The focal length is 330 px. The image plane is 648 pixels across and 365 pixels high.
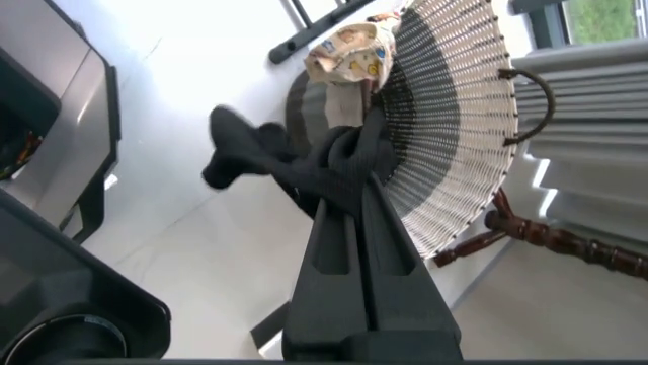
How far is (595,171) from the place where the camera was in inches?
45.96

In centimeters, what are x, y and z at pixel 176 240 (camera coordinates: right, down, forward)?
(-38.0, 15.0, 85.4)

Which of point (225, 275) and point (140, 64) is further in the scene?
point (225, 275)

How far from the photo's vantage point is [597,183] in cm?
117.1

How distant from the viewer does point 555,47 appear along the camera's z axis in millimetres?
1202

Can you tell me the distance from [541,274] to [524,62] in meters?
0.796

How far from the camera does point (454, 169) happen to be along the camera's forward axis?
755 mm

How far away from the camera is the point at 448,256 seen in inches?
46.87

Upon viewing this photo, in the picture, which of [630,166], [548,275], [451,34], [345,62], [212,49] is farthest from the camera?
[548,275]

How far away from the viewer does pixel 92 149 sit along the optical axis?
542 mm

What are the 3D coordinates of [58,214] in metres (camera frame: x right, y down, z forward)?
(-0.446, 0.052, 0.547)

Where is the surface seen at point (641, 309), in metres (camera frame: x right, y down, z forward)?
(1.009, 0.398, 1.020)

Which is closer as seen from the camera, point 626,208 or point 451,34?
point 451,34

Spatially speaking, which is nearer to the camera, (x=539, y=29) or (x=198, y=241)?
(x=198, y=241)

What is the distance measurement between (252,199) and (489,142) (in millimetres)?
610

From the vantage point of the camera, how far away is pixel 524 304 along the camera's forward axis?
1204mm

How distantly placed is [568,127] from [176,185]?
125.7 centimetres

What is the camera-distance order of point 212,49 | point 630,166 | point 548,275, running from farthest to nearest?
point 548,275 > point 630,166 > point 212,49

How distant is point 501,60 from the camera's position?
609mm

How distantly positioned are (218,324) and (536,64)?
4.379ft

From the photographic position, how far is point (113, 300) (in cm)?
32.1

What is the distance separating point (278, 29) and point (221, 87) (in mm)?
217

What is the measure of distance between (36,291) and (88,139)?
32.8 cm
